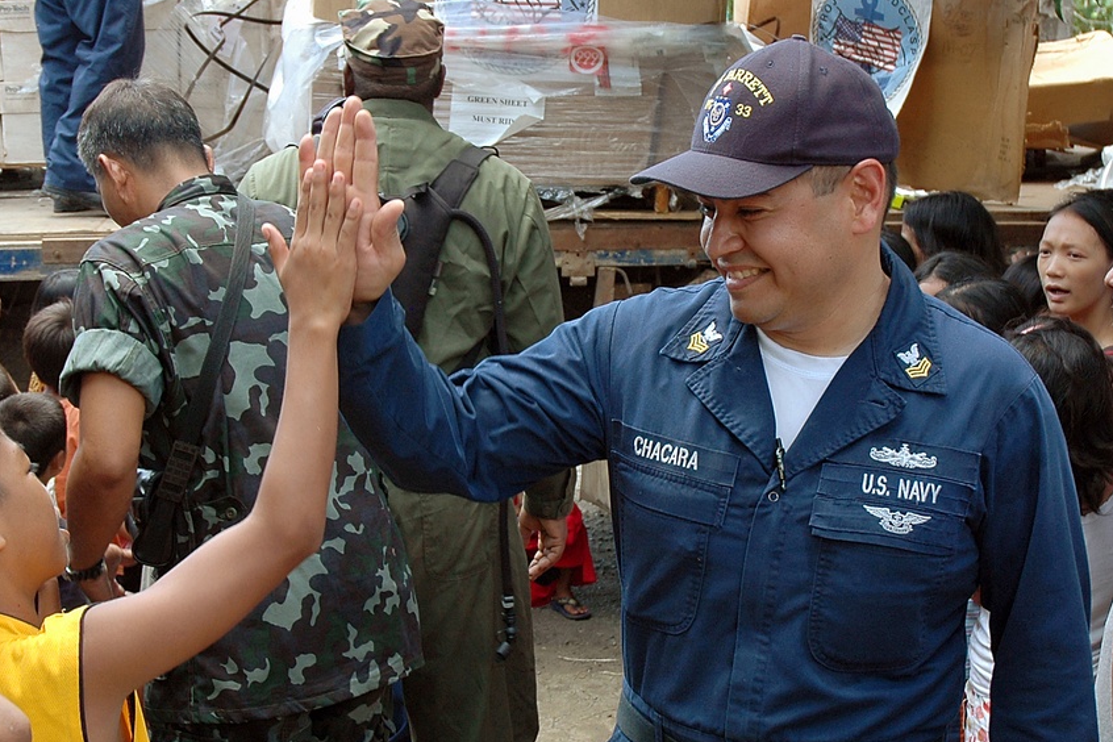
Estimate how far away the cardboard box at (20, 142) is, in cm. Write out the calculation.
Opposite edges: (23, 113), (23, 164)
True size ≈ 24.7 cm
Size in pixels = 164 - 113 = 51 px
Focal length ≈ 1390 px
Distance from the camera = focal length * true size / size in pixels = 1390 * 24.7 / 51 = 673.2 cm
